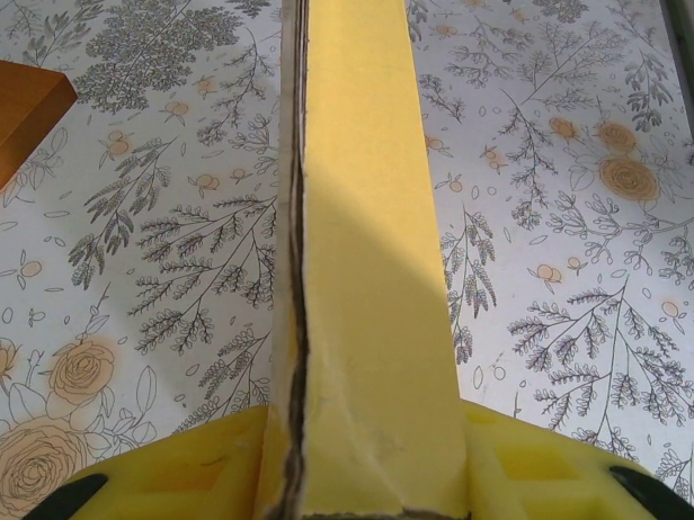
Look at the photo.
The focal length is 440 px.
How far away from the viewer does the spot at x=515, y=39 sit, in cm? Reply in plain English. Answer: Seen from the camera, the spot at x=515, y=39 lies at a depth of 36.7 centimetres.
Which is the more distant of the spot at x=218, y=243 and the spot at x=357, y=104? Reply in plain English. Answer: For the spot at x=218, y=243 versus the spot at x=357, y=104, the deeper object is the spot at x=218, y=243.
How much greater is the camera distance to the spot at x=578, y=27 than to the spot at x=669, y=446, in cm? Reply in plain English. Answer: The distance from the camera to the spot at x=578, y=27 exceeds that to the spot at x=669, y=446 by 18.9 centimetres.
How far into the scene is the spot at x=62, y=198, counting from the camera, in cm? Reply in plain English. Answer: The spot at x=62, y=198 is at a depth of 24.4 centimetres.
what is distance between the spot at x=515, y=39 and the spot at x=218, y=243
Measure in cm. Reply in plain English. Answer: The distance of the spot at x=515, y=39 from the spot at x=218, y=243 is about 30.5 centimetres.
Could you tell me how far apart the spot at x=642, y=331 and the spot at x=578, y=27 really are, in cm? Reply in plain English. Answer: As the crow flies, the spot at x=642, y=331 to the spot at x=578, y=27 is 29.5 centimetres.
